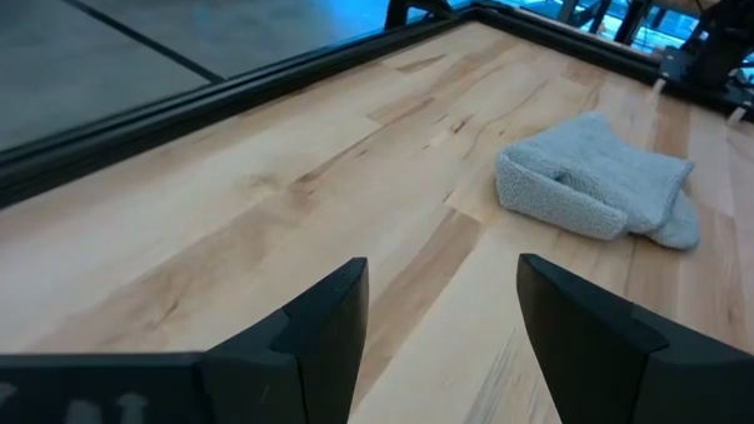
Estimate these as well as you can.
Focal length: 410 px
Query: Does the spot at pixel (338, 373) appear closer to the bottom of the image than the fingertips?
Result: yes
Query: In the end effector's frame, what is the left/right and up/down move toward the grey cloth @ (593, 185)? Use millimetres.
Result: right: 129 mm, down: 35 mm
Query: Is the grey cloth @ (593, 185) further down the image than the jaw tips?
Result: no
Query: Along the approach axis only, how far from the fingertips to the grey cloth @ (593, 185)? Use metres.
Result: roughly 0.189 m
